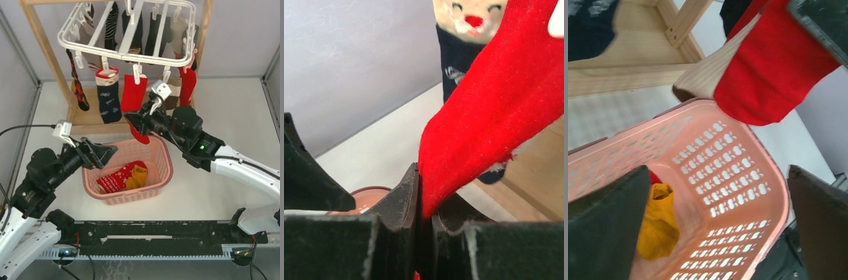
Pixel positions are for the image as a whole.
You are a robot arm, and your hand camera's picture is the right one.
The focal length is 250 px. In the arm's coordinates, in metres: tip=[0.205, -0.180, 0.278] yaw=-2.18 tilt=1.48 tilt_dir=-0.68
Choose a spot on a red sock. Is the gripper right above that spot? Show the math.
Red sock: pixel (769, 82)
Spot straight below the gripper: (601, 245)
Error right in the picture ≈ 0.043 m
Error up in the picture ≈ 0.089 m
Picture right, in the arm's axes = (cos(yaw), sin(yaw)) = (cos(-2.18), sin(-2.18)) = (-0.572, -0.820)
Picture up, in the arm's axes = (-sin(yaw), cos(yaw)) = (0.820, -0.572)
Move = error right * picture right + error up * picture up = 0.043 * (-0.572, -0.820) + 0.089 * (0.820, -0.572) = (0.048, -0.086) m
Goal = tip + move = (0.205, -0.180) + (0.048, -0.086) = (0.253, -0.266) m
Length of the move = sqrt(0.048^2 + (-0.086)^2) = 0.098 m
Lined up (within 0.02 m)? 0.098 >= 0.02, so no
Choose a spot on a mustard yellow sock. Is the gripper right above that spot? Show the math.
Mustard yellow sock: pixel (656, 222)
Spot straight below the gripper: (601, 245)
Error right in the picture ≈ 0.060 m
Error up in the picture ≈ 0.032 m
Picture right, in the arm's axes = (cos(yaw), sin(yaw)) = (cos(-2.18), sin(-2.18)) = (-0.572, -0.820)
Picture up, in the arm's axes = (-sin(yaw), cos(yaw)) = (0.820, -0.572)
Move = error right * picture right + error up * picture up = 0.060 * (-0.572, -0.820) + 0.032 * (0.820, -0.572) = (-0.008, -0.068) m
Goal = tip + move = (0.205, -0.180) + (-0.008, -0.068) = (0.197, -0.248) m
Length of the move = sqrt((-0.008)^2 + (-0.068)^2) = 0.068 m
Lined up (within 0.02 m)? 0.068 >= 0.02, so no
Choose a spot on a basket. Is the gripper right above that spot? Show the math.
Basket: pixel (729, 169)
Spot straight below the gripper: (601, 245)
Error right in the picture ≈ 0.137 m
Error up in the picture ≈ 0.109 m
Picture right, in the arm's axes = (cos(yaw), sin(yaw)) = (cos(-2.18), sin(-2.18)) = (-0.572, -0.820)
Picture up, in the arm's axes = (-sin(yaw), cos(yaw)) = (0.820, -0.572)
Move = error right * picture right + error up * picture up = 0.137 * (-0.572, -0.820) + 0.109 * (0.820, -0.572) = (0.011, -0.175) m
Goal = tip + move = (0.205, -0.180) + (0.011, -0.175) = (0.216, -0.355) m
Length of the move = sqrt(0.011^2 + (-0.175)^2) = 0.175 m
Lined up (within 0.02 m)? 0.175 >= 0.02, so no
